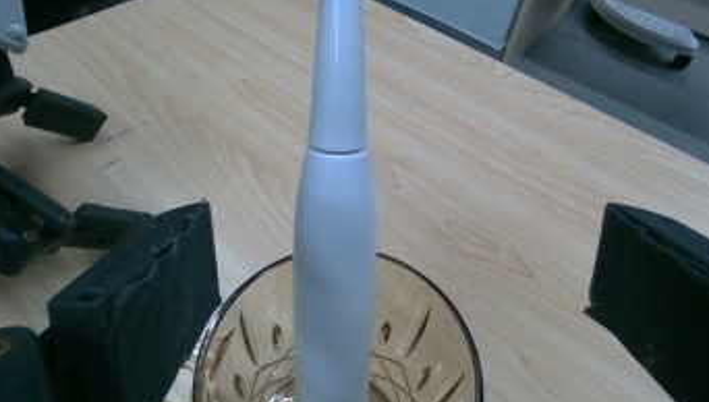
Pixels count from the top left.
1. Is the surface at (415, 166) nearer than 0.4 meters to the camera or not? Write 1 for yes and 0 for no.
1
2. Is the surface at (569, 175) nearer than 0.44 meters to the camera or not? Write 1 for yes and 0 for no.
1
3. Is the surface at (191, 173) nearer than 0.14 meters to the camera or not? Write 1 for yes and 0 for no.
0
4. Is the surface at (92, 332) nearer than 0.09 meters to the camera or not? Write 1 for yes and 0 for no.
1
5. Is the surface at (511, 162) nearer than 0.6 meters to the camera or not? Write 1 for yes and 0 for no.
1
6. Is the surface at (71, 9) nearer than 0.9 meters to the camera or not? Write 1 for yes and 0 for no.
0
